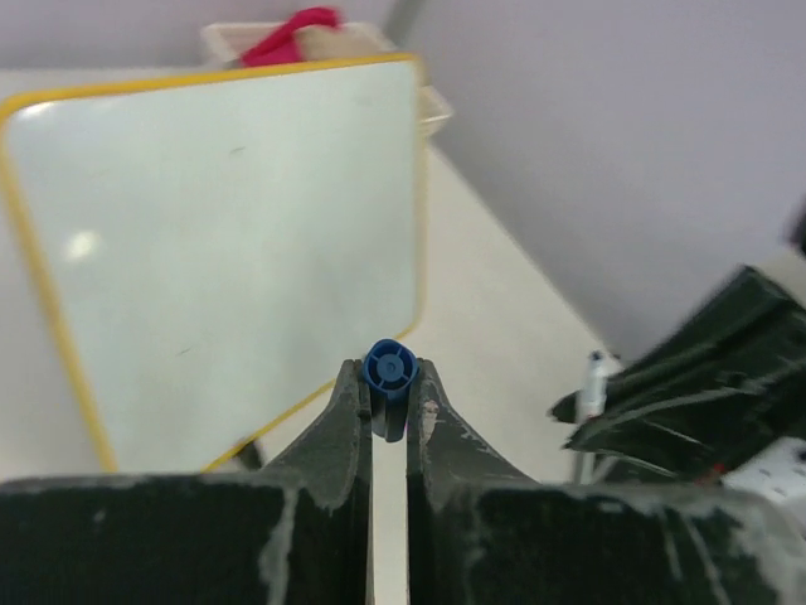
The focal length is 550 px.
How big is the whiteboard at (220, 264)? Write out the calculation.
Real size ≈ 27.0 cm
Opposite edges: (200, 76), (240, 444)
Size in the image = √((240 - 200)² + (444 - 76)²) = 370 px
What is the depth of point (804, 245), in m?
0.261
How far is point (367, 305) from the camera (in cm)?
51.7
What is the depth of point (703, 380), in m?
0.251
